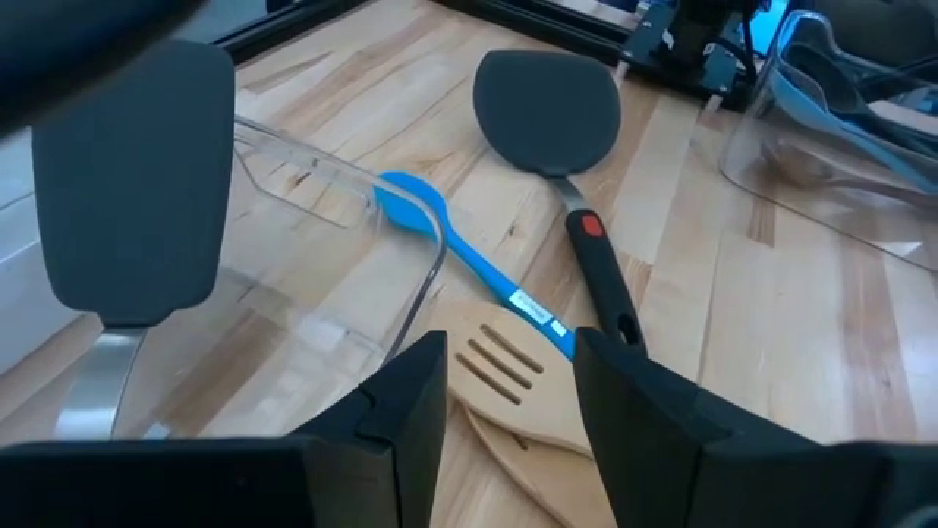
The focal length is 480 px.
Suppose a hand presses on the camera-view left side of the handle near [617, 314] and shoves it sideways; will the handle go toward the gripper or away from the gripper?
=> away from the gripper
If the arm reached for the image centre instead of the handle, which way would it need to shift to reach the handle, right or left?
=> right
